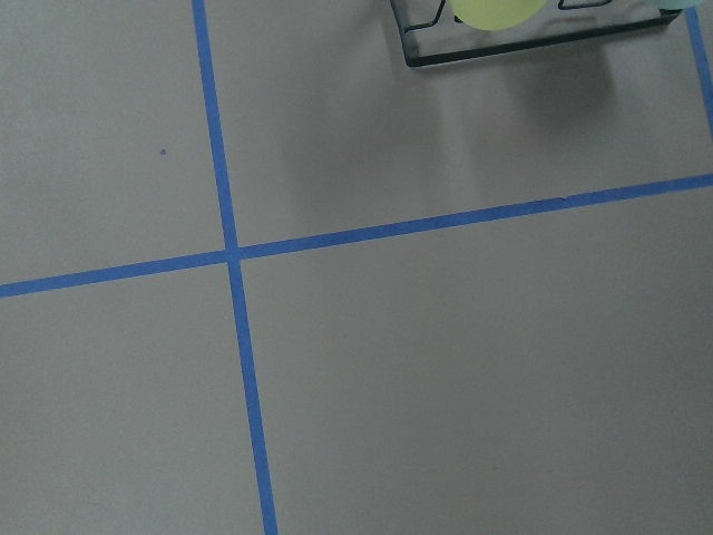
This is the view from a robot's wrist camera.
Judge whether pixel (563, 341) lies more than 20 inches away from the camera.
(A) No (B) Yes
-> A
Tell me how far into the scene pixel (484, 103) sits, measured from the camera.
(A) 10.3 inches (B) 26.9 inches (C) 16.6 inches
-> C
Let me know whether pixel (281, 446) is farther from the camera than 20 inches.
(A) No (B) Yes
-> A
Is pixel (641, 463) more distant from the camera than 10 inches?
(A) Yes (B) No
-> A
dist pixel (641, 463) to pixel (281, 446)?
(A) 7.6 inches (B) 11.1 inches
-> B
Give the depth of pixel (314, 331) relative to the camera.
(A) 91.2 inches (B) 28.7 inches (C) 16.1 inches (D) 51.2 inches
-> C
